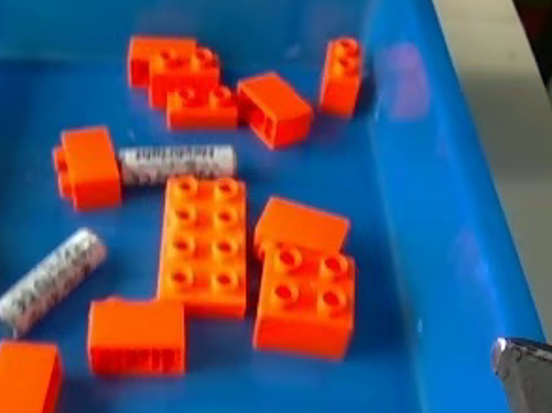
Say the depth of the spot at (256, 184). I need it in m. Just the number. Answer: 0.298
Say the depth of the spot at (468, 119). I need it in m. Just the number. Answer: 0.253
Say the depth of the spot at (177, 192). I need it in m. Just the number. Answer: 0.271
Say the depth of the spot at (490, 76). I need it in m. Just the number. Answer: 0.384
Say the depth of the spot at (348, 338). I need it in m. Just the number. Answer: 0.233
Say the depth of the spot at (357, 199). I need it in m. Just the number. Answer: 0.297
